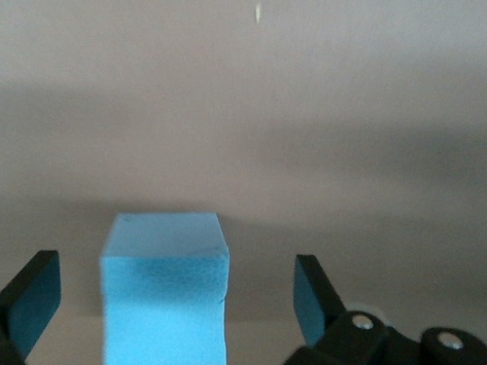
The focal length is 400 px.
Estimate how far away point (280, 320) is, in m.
0.25
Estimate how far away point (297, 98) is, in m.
0.23
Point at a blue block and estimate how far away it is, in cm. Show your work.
Position in the image: (165, 297)
Opposite edges: (102, 290), (227, 290)
Span in pixels = 227 - 102 = 125 px
Physical span: about 5.7 cm
Depth = focal length * physical span / span in pixels = 400 * 5.7 / 125 = 18.2 cm
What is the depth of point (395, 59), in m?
0.23
